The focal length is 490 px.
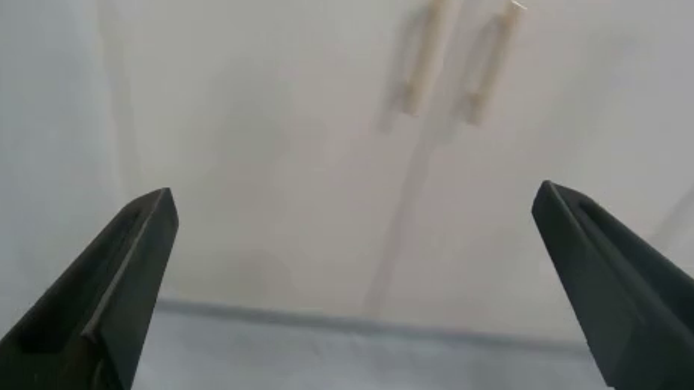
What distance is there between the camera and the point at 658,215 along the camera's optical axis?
76.0cm

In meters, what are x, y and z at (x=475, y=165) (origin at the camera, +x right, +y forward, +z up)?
(0.171, 0.676, 0.039)

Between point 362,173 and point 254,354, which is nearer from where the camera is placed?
point 362,173

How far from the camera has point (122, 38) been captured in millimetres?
527

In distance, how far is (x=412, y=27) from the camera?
1.788ft

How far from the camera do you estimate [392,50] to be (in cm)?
56.0

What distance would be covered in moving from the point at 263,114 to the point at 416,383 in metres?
0.604

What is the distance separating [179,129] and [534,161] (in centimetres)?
46.4

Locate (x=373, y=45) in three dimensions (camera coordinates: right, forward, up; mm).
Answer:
(28, 555, 164)

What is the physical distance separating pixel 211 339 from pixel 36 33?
0.610 metres

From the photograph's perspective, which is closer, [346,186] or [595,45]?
[595,45]

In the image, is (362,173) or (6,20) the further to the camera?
(362,173)

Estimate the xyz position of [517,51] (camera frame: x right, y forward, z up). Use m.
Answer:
(0.191, 0.574, 0.161)

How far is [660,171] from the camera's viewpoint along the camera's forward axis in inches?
27.79

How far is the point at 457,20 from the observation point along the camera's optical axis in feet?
1.786

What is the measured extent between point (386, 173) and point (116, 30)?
36.5cm

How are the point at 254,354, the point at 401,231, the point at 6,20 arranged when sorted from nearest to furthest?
the point at 6,20 < the point at 401,231 < the point at 254,354

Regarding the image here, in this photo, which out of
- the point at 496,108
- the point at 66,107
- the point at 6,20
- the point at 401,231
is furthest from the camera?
the point at 401,231

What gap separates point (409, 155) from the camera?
2.152 feet

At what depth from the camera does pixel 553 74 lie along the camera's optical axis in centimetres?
59.6

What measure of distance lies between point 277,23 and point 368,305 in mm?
505

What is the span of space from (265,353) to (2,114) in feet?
2.048

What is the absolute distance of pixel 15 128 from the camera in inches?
16.95
